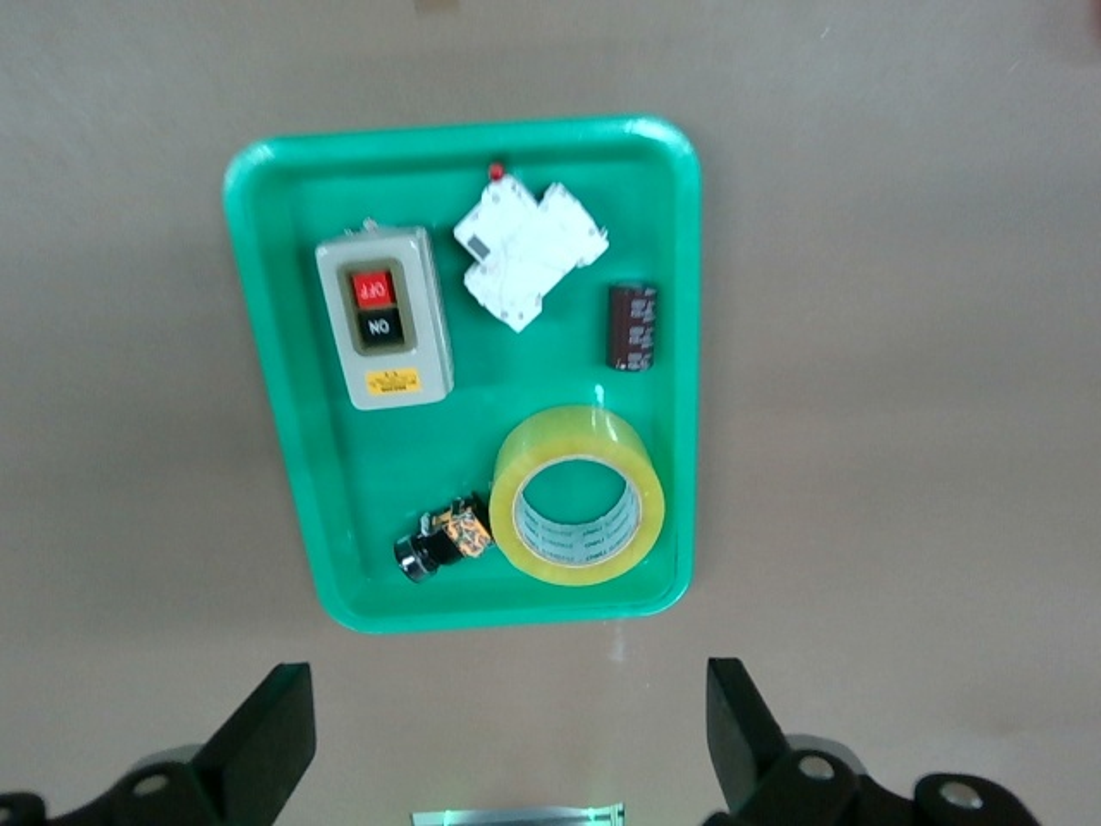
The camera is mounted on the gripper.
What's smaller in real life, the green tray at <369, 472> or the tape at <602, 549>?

tape

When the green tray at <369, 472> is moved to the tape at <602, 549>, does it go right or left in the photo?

right

